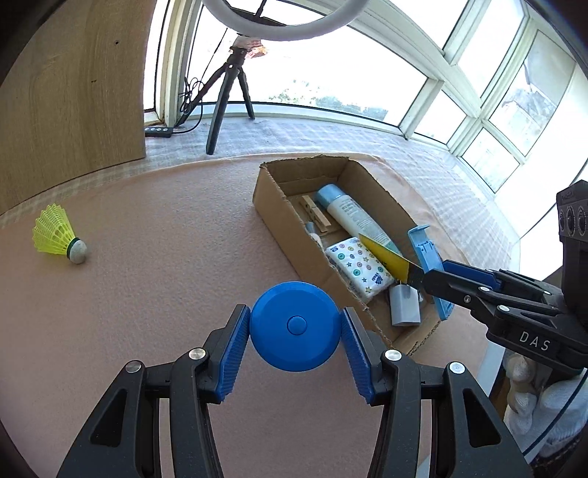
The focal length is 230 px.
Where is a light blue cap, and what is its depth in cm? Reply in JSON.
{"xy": [327, 193], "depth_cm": 30.9}
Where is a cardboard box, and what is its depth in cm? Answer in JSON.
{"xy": [272, 193], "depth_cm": 24.2}
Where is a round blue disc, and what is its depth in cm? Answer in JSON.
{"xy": [294, 325], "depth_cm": 11.1}
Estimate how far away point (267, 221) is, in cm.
27.5
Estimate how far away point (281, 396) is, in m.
0.18
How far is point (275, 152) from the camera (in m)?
0.40
